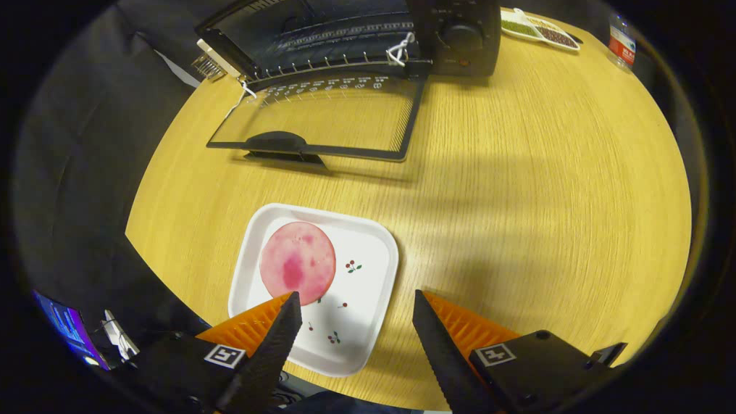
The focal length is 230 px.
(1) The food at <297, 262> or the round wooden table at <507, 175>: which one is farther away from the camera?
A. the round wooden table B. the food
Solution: B.
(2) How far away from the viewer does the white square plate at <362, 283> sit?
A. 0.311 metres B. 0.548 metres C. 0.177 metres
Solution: C.
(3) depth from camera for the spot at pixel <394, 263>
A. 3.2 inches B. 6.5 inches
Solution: B.
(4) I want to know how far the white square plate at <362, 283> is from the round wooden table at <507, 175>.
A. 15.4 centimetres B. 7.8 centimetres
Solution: A.
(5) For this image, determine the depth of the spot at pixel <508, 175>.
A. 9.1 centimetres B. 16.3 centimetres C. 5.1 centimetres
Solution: B.
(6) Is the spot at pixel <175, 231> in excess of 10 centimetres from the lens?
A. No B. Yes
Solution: B.
